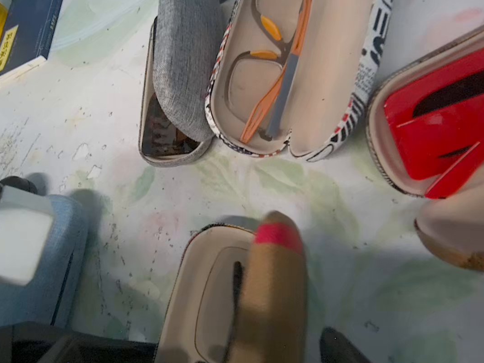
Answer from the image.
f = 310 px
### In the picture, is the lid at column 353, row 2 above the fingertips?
yes

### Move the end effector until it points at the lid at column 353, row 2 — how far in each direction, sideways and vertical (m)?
right 0.094, up 0.091

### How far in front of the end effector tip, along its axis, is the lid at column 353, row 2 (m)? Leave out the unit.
0.150

